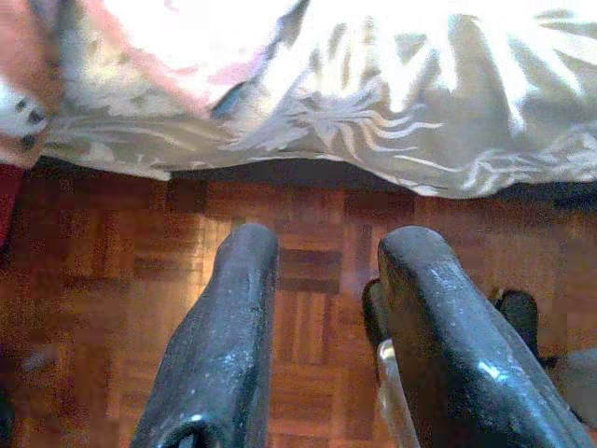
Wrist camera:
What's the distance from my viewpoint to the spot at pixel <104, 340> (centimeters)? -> 71.0
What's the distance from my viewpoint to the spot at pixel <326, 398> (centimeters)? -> 68.6
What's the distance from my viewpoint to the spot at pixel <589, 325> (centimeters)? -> 67.3
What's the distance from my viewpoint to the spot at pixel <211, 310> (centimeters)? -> 6.5
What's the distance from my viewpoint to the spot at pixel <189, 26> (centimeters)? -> 25.9
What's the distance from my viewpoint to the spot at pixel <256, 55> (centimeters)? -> 27.4
